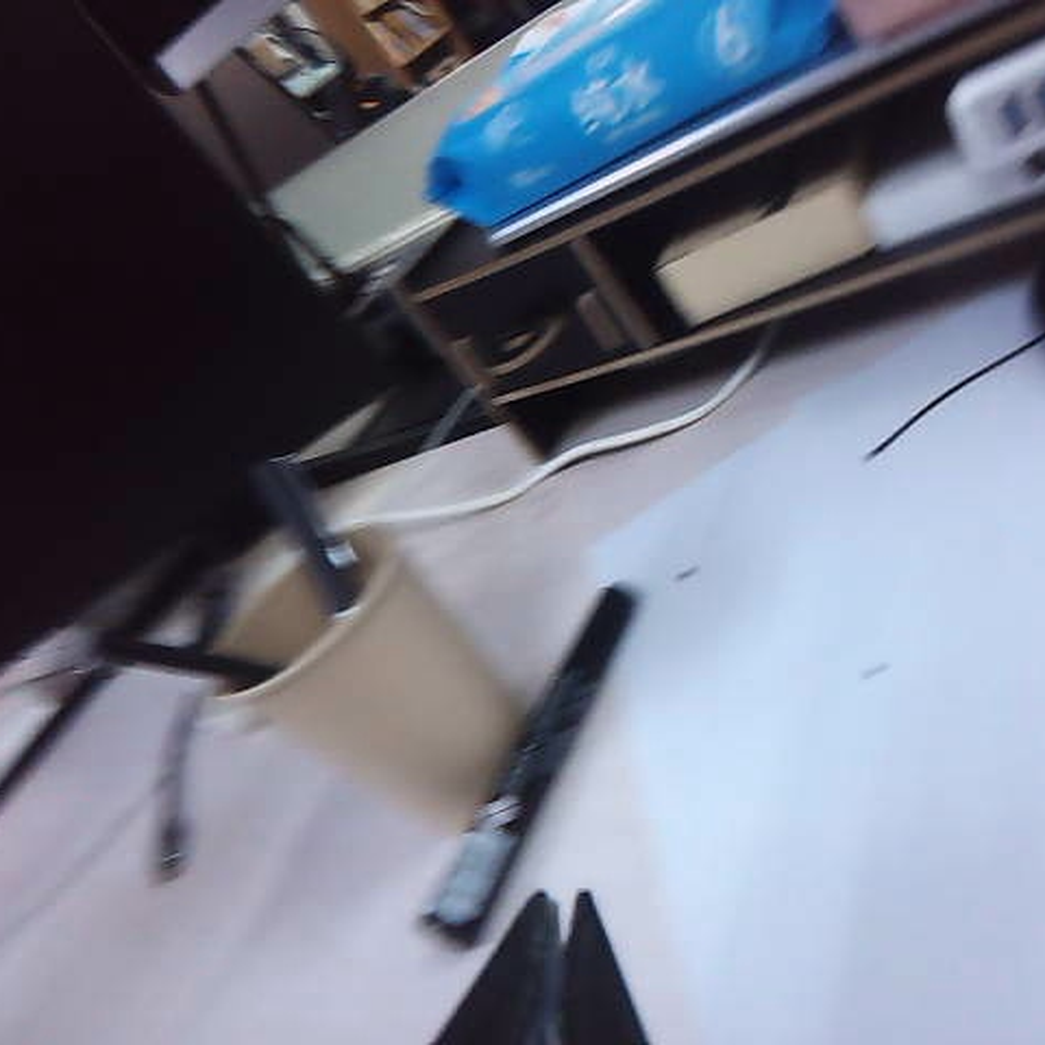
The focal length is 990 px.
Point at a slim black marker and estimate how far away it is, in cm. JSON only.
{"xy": [497, 837], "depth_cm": 30.9}
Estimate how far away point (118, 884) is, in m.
0.448
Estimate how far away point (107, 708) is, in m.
0.625
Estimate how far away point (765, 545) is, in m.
0.365
